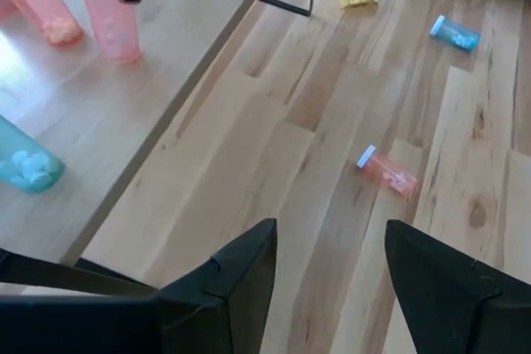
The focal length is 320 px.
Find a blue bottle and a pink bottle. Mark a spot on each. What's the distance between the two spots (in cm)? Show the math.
Blue bottle: pixel (448, 30), depth ≈ 43.2 cm
Pink bottle: pixel (375, 161), depth ≈ 34.1 cm
Offset in the image plane ≈ 22.0 cm
Depth offset = 43.2 − 34.1 = 9.1 cm
Straight-line distance = √(offset in the image plane² + depth offset²) = √(22.0² + 9.1²) = 23.8 cm
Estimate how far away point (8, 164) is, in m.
0.153
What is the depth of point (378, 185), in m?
0.341
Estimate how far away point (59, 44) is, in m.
0.202
